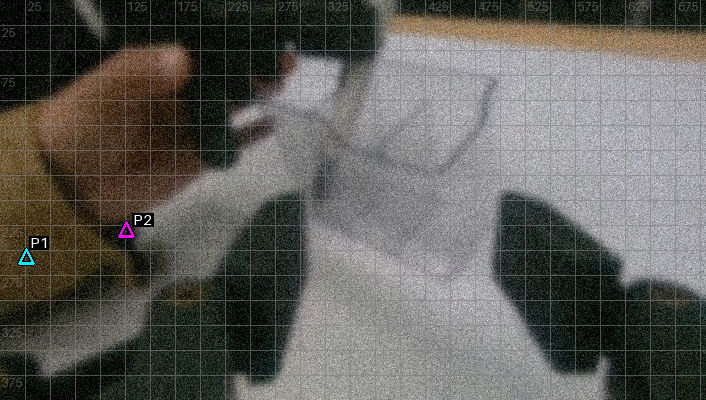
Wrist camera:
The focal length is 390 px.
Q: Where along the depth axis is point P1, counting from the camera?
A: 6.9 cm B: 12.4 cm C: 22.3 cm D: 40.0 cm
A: C: 22.3 cm
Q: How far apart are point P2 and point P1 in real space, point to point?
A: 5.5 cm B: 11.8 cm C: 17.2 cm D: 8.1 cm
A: A: 5.5 cm
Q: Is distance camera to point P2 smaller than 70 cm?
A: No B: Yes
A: B: Yes
